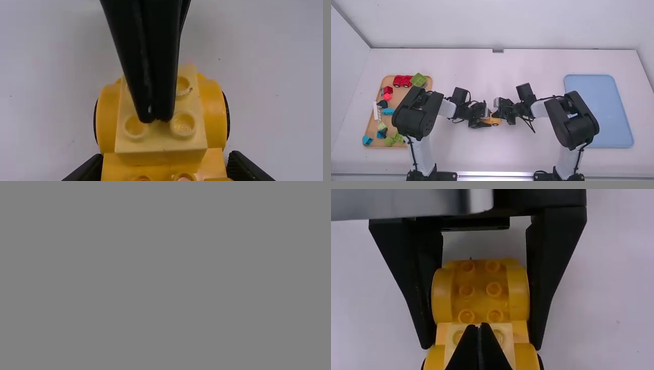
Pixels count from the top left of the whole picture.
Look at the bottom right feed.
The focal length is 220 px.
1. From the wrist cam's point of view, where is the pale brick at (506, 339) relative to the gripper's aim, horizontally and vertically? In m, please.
Right 0.013m; down 0.006m.
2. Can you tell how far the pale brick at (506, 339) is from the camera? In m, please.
0.101m.
